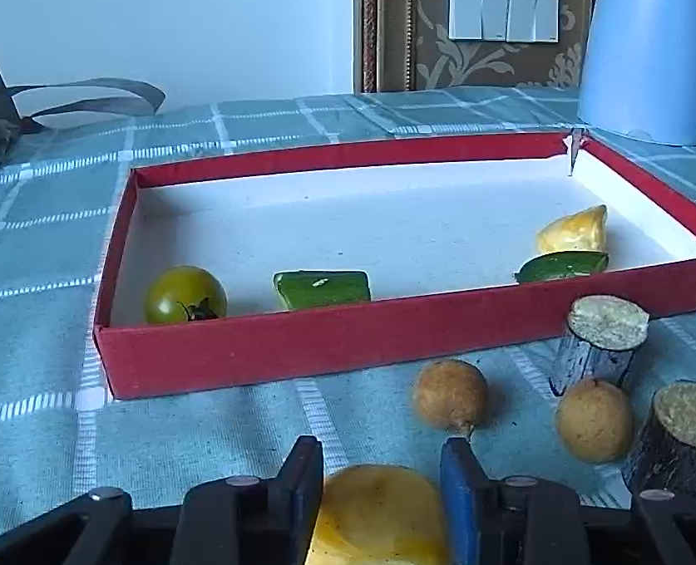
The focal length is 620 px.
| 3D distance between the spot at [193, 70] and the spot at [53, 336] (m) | 0.555 |
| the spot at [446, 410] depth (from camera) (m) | 0.209 |
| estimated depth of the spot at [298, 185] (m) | 0.394 |
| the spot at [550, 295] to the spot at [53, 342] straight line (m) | 0.223 |
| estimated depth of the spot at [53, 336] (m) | 0.271 |
